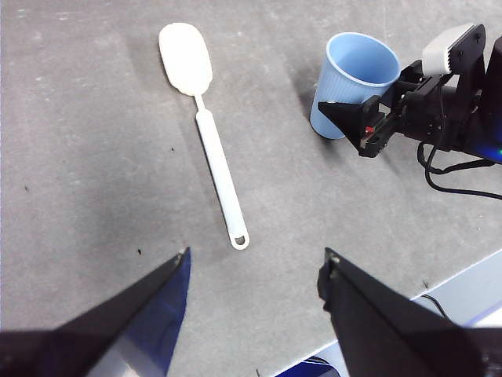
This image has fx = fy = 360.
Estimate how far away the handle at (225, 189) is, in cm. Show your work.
Actual size ≈ 16.9 cm
Endpoints: (202, 108), (242, 249)
Size in the image = sqrt((242 - 202)^2 + (249 - 108)^2) = 147 px
Distance = focal length * actual size / size in the image = 360 * 16.9 / 147 = 41.4 cm
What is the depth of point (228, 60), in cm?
48.3
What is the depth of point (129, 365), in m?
0.083
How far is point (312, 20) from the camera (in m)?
0.566
